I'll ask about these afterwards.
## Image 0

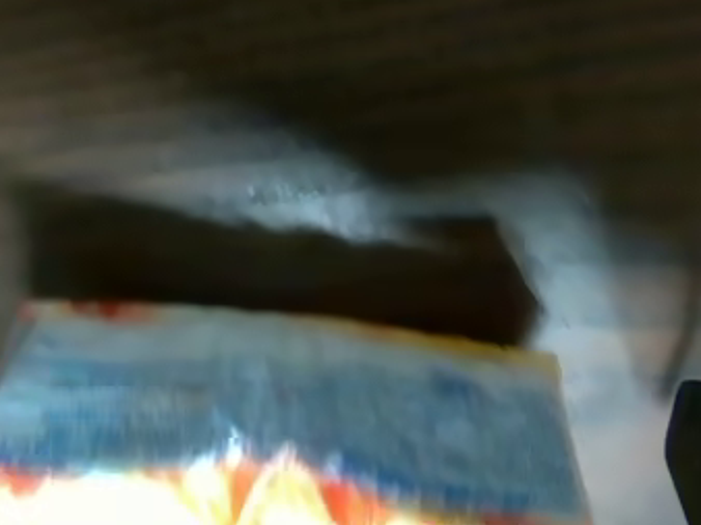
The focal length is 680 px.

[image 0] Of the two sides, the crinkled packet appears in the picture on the left.
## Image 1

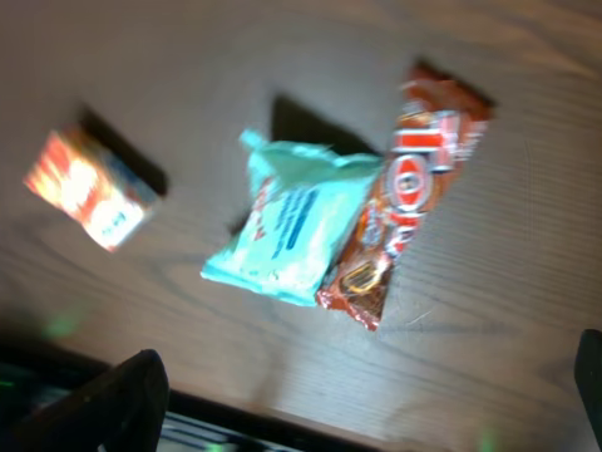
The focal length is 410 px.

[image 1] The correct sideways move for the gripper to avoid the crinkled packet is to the left.
